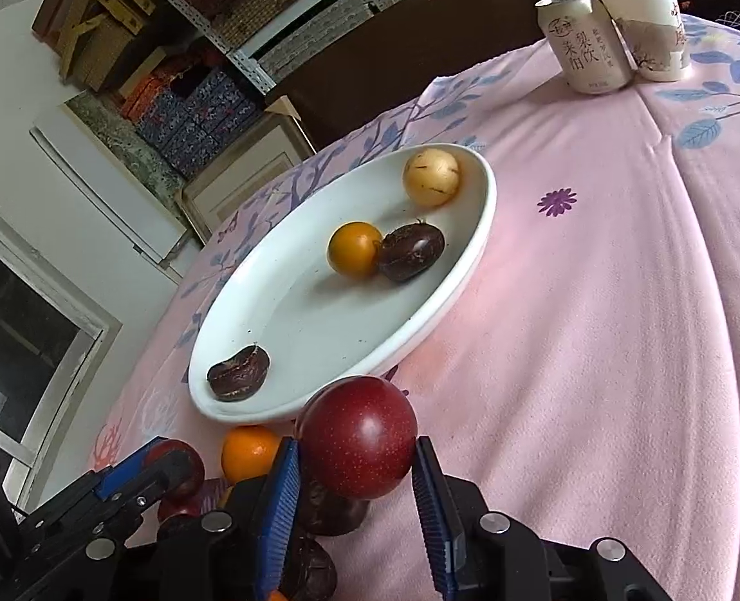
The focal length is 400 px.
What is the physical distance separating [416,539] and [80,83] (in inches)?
75.79

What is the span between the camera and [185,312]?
0.504 m

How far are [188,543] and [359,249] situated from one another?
7.98 inches

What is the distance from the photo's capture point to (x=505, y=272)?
0.203 metres

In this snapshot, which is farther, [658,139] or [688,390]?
[658,139]

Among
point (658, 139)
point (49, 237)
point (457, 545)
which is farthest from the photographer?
point (49, 237)

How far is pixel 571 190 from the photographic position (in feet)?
0.696

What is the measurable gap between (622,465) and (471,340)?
9.6 cm

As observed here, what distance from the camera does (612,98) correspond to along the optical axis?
0.250 meters

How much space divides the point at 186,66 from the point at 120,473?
1.701 meters

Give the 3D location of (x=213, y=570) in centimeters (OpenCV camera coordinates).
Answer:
(-3.0, 5.0, 5.8)

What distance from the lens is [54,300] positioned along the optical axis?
3.603ft

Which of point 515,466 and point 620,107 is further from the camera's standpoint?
point 620,107

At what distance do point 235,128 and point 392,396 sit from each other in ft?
4.839

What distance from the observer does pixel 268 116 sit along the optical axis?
1138mm

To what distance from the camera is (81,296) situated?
114.7 cm

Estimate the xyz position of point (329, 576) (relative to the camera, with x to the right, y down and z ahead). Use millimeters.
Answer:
(-16, 111, 132)

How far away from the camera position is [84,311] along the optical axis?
117.6cm

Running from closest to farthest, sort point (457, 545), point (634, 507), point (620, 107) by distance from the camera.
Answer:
point (457, 545) → point (634, 507) → point (620, 107)

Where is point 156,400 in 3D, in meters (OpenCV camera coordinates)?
(-0.233, 0.104, 0.378)

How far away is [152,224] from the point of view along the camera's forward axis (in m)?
1.403

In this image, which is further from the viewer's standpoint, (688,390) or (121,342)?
(121,342)

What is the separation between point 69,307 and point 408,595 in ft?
4.948
